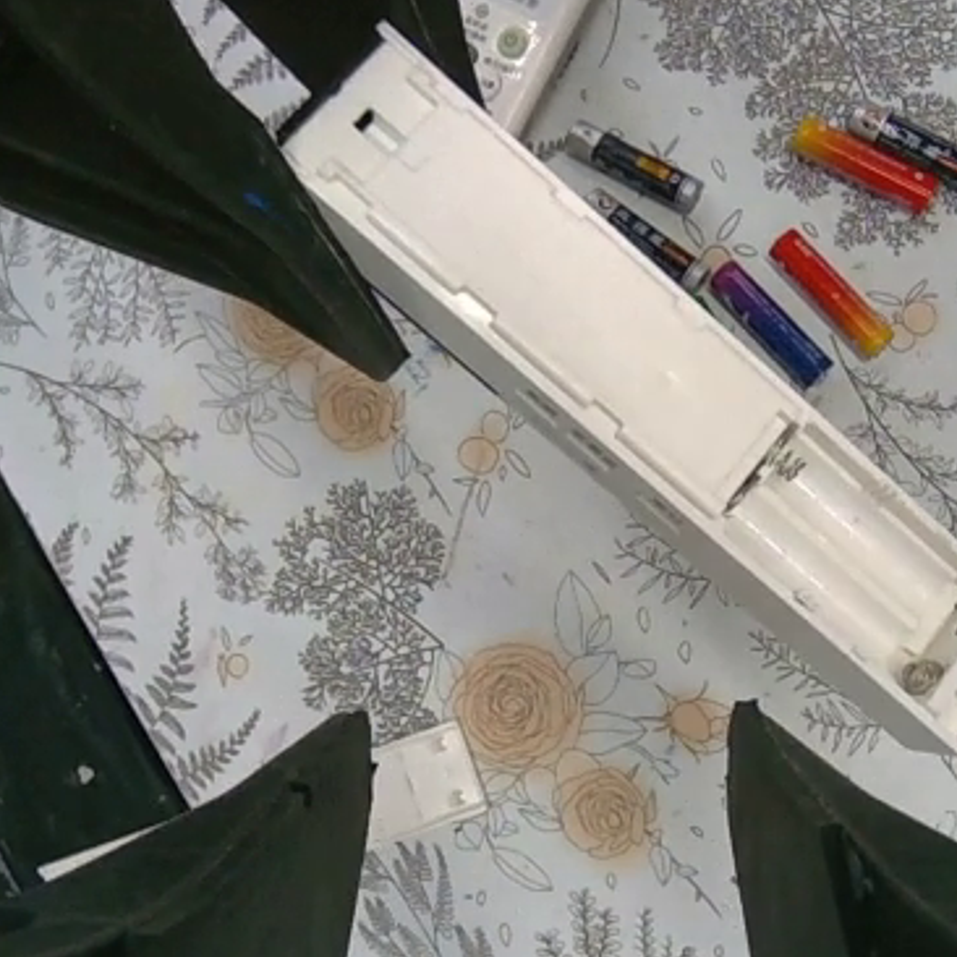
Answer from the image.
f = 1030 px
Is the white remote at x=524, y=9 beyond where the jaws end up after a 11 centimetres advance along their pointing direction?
Yes
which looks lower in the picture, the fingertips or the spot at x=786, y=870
The spot at x=786, y=870
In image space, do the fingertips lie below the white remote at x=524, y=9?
Yes
